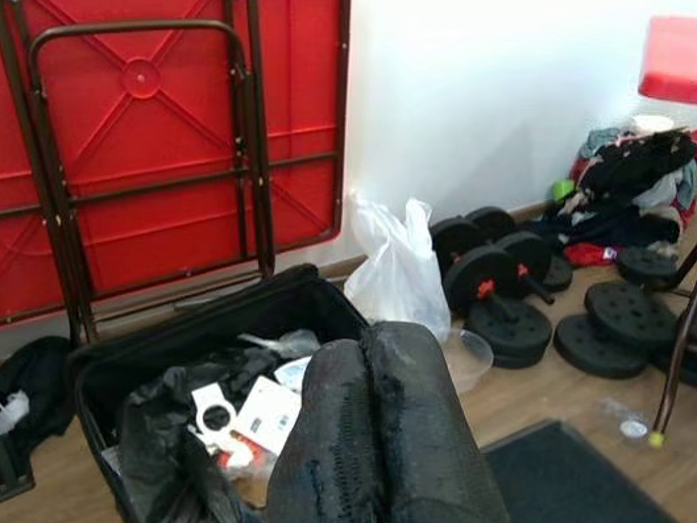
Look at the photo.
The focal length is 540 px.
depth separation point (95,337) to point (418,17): 0.22 m
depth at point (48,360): 1.02 m
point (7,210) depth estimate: 0.87 m
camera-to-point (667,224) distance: 1.61 m
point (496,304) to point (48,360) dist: 0.95 m
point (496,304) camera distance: 1.24 m
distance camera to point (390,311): 1.22 m
